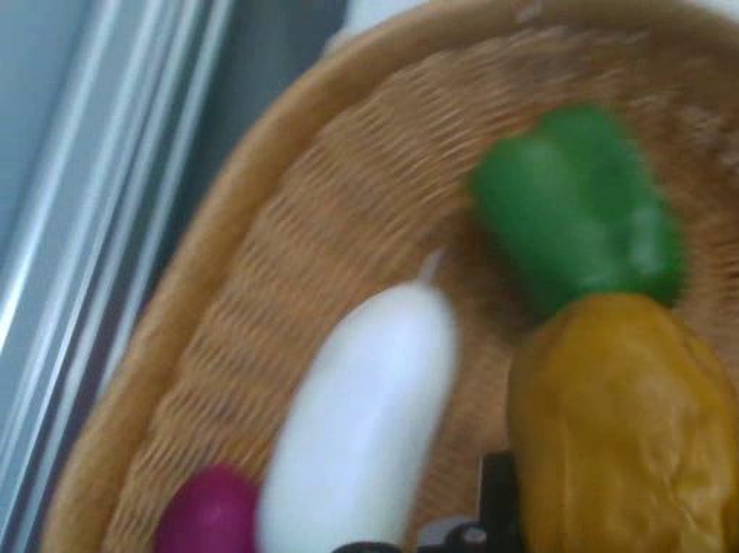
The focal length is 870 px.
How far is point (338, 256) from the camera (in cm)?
38.1
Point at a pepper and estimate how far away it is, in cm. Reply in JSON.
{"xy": [571, 206], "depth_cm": 31.4}
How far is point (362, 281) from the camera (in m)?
0.380
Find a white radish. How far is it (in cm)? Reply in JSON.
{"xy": [349, 459], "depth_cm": 30.7}
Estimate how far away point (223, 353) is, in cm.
36.1
